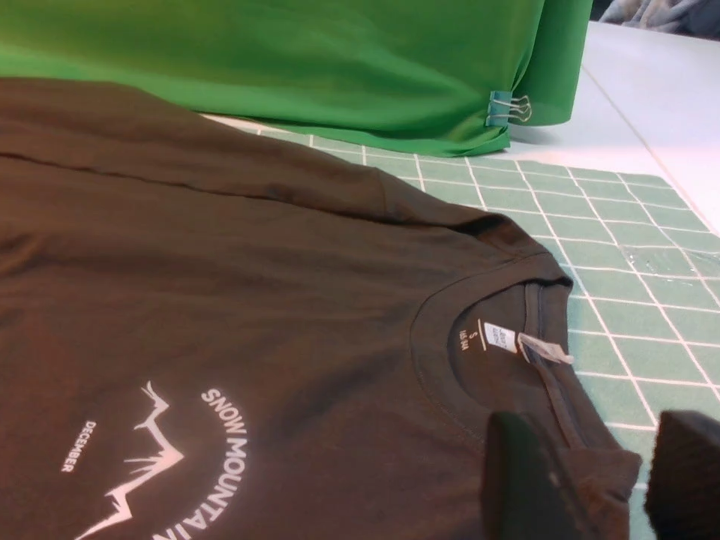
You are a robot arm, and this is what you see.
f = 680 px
### Please tell me the depth of point (715, 90) as seen from the camera. Measure in meters.
0.951

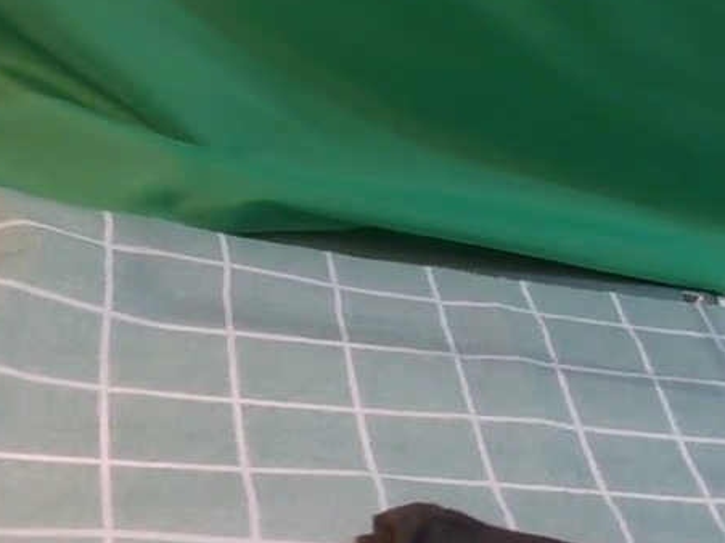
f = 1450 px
### Please tell me the depth of point (176, 5) as seen from the camera. Measure in meters.
0.648

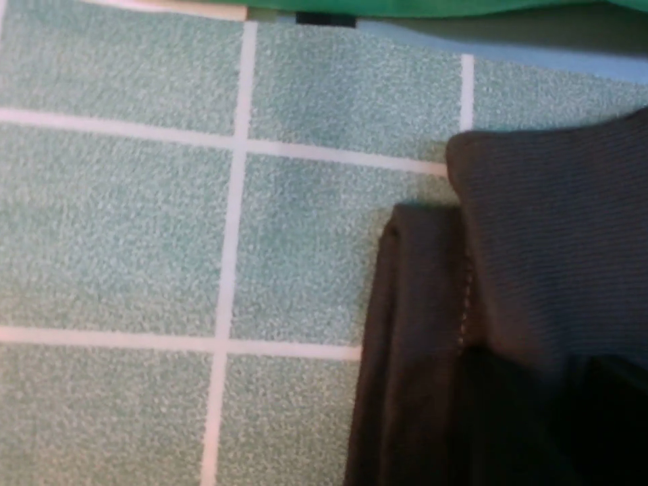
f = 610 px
### Please tell me the depth of point (406, 406) as seen from the camera. Measure in meters.
0.102

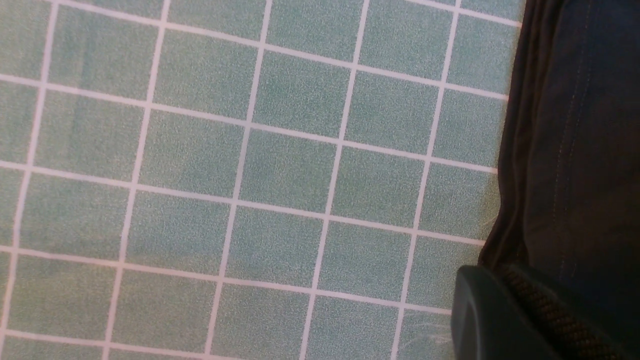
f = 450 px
### Please tell me the depth of point (167, 148) as seen from the camera. Measure in meters.
0.221

